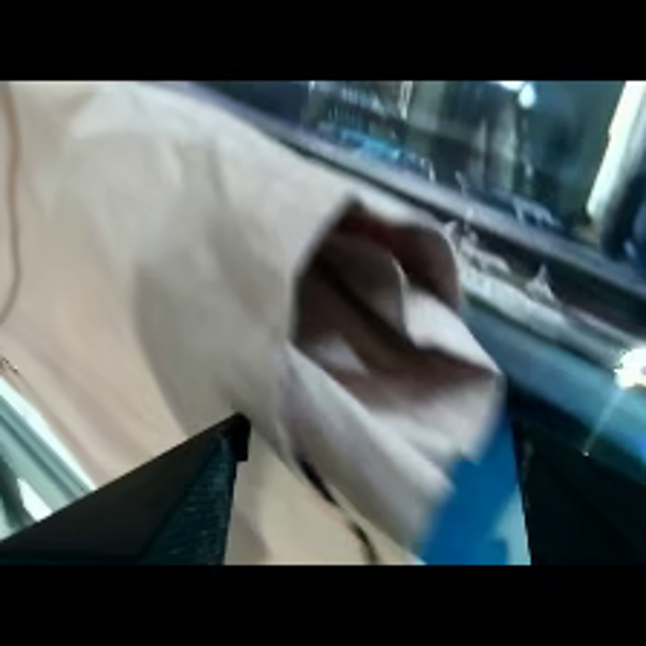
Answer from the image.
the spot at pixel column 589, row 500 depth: 0.119 m
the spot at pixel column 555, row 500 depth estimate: 0.133 m
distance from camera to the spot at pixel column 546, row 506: 0.138 m
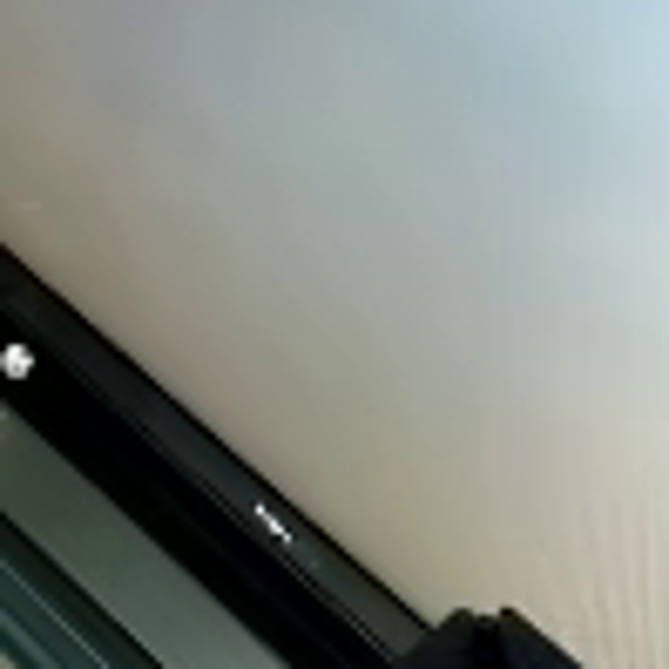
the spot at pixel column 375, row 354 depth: 0.323 m
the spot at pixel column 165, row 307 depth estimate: 0.341 m
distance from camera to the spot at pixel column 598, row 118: 0.304 m
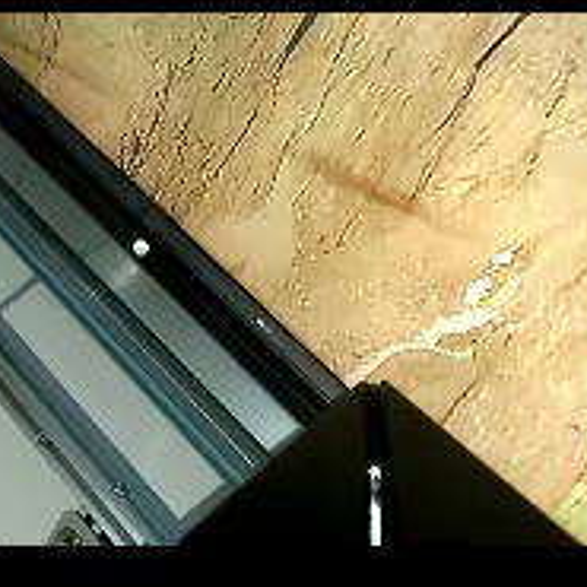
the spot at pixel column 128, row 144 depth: 0.353 m
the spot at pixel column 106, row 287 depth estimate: 0.363 m
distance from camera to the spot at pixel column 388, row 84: 0.303 m
